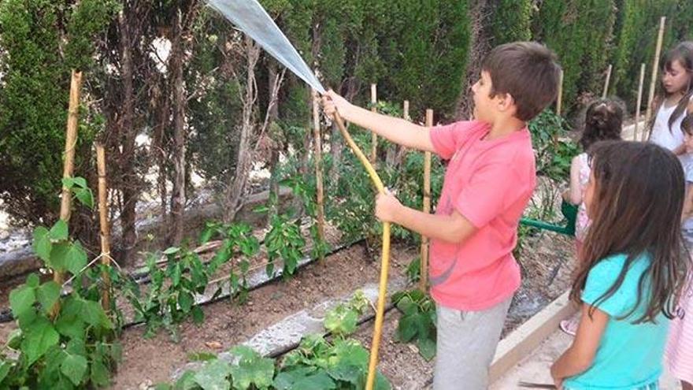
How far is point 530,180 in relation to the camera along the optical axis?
82.4 inches

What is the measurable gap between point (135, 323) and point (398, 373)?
4.31 feet

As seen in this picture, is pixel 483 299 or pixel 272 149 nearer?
pixel 483 299

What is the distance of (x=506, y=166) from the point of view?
2.02 metres

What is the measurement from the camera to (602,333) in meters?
1.81

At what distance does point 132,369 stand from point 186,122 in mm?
1699

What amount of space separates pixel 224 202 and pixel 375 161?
3.48 ft

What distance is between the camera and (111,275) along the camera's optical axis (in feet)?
9.27

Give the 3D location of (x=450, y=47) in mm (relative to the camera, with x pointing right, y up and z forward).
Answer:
(947, 1336, 6059)

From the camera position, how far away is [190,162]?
434 centimetres

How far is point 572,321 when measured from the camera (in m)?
4.00

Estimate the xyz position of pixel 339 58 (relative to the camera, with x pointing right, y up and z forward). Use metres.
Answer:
(-0.06, 1.00, 4.92)

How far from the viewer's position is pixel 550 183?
5.01 m

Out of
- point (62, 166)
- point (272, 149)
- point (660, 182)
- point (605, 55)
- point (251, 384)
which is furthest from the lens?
point (605, 55)

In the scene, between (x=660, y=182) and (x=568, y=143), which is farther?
(x=568, y=143)

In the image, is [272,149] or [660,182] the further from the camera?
[272,149]

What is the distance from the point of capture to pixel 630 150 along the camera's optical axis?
5.96 feet

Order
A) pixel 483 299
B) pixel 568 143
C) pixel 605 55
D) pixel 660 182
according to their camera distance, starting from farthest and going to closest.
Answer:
1. pixel 605 55
2. pixel 568 143
3. pixel 483 299
4. pixel 660 182

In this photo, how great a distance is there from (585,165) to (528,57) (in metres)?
1.52

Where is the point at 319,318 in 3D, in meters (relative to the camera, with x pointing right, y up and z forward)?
(-0.15, -0.67, 3.62)

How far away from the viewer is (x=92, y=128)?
3.38 m

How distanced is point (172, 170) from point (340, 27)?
162 cm

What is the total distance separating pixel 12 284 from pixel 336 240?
6.45 ft
